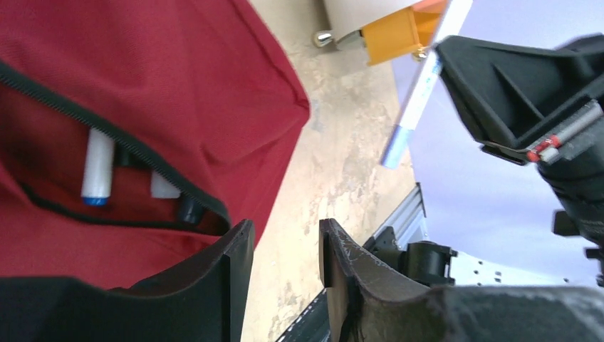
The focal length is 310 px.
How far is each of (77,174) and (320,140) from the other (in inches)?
14.16

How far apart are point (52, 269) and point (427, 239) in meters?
0.83

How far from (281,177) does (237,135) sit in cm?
11.3

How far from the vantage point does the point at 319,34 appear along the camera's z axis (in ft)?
1.64

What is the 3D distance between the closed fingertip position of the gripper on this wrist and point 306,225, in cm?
32.6

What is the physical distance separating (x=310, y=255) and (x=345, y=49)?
342 mm

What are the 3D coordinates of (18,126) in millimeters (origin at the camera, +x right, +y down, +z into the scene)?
(-170, -28, 179)

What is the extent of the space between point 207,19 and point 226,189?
0.15 metres

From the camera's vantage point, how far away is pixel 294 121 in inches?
12.72

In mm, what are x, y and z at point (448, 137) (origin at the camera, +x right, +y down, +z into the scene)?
(338, -88, 727)

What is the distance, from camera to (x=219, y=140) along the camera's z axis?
22.1 centimetres

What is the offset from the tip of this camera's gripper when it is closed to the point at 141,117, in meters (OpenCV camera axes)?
(-0.080, -0.055, 0.014)

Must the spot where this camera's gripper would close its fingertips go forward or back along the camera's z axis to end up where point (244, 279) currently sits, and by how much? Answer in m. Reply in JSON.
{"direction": "back", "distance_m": 0.031}

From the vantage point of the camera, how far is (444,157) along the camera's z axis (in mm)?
750

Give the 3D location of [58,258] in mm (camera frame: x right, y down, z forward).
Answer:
(-170, 58, 207)

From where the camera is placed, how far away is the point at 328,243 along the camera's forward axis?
0.12m

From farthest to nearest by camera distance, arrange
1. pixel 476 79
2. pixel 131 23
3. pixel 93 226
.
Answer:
pixel 93 226, pixel 476 79, pixel 131 23

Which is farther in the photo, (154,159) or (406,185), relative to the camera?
(406,185)

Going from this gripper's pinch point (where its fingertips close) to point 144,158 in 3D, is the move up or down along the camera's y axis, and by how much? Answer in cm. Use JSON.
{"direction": "up", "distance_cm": 3.4}

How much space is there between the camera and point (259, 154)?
30.1 cm

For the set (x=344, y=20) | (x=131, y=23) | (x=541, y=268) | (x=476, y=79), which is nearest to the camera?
(x=131, y=23)

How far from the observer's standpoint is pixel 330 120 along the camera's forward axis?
536mm

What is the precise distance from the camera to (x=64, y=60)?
0.15 meters

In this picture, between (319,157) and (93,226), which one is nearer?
(93,226)

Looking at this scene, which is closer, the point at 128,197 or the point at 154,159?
the point at 154,159

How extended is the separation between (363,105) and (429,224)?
41.2 centimetres

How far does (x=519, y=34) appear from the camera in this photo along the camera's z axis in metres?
0.58
